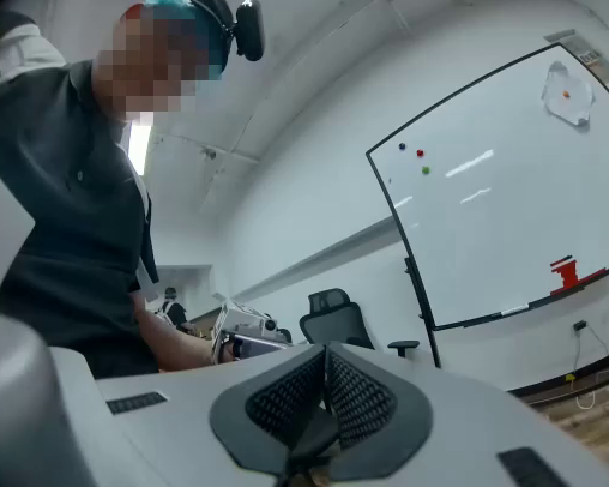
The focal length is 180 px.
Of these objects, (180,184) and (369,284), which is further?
(180,184)

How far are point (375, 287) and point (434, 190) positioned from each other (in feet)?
2.87

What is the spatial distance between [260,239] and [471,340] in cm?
231.2

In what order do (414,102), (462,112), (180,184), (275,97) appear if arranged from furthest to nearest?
(180,184)
(275,97)
(414,102)
(462,112)

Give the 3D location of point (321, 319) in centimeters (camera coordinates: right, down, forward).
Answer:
(11.8, 55.5, 124.8)

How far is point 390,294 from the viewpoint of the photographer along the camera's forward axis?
3.917 ft

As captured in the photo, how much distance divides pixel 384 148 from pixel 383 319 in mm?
1160

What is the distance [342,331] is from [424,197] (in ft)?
3.49

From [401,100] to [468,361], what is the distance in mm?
1908

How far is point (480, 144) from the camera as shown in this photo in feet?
1.49

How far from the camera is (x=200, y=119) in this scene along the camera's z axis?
166.9 cm

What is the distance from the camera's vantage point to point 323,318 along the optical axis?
1.25m

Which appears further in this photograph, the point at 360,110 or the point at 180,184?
the point at 180,184

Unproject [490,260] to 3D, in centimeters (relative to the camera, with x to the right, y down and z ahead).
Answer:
(64.9, 5.0, 43.9)

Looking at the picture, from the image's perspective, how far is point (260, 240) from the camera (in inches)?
91.08

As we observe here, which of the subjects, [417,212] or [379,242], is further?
[379,242]

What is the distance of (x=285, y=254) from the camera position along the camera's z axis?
1918 mm

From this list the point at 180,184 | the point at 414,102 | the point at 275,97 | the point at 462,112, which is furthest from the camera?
the point at 180,184

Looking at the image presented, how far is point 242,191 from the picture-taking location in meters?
2.78

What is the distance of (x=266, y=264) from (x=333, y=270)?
3.109ft

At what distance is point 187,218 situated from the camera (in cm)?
311.0

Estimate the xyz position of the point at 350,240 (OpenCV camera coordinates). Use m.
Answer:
(0.367, -0.027, 1.417)

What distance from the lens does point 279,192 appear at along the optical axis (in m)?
2.05
